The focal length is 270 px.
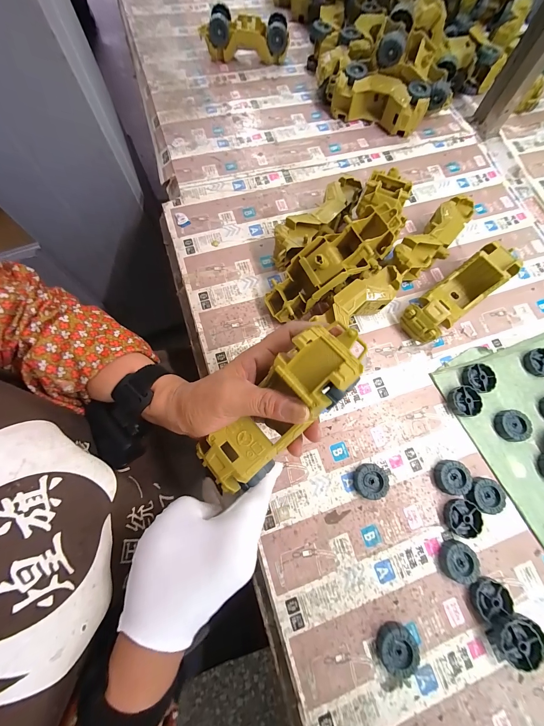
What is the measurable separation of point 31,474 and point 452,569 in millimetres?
395

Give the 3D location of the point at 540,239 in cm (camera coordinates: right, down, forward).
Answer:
(44.9, -20.7, 45.0)

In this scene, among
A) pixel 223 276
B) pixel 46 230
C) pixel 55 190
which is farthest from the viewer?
pixel 46 230

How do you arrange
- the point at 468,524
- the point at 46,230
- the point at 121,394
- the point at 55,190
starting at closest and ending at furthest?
the point at 121,394 → the point at 468,524 → the point at 55,190 → the point at 46,230

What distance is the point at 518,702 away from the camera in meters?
0.265

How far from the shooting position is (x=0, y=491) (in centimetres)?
16.1

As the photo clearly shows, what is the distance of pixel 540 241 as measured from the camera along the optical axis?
44.8 centimetres

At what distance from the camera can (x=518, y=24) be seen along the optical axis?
0.571 meters

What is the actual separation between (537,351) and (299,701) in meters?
0.500

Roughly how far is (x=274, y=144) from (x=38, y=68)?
337mm

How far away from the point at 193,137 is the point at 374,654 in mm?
777

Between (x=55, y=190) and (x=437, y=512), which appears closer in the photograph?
(x=437, y=512)

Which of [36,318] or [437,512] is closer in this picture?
[36,318]

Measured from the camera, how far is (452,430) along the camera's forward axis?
1.141ft

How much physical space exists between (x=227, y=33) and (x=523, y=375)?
0.815 m

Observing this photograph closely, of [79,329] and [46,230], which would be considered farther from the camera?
[46,230]

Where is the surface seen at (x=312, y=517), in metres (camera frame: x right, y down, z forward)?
(0.046, 0.177, 0.309)

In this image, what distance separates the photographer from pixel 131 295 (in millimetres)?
728

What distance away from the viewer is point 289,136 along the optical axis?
49.9 cm

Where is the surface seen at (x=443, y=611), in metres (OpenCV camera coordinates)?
(0.184, 0.266, 0.288)

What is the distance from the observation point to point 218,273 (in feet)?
1.305

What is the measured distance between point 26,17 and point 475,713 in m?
0.871

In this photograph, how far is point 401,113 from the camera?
0.466m
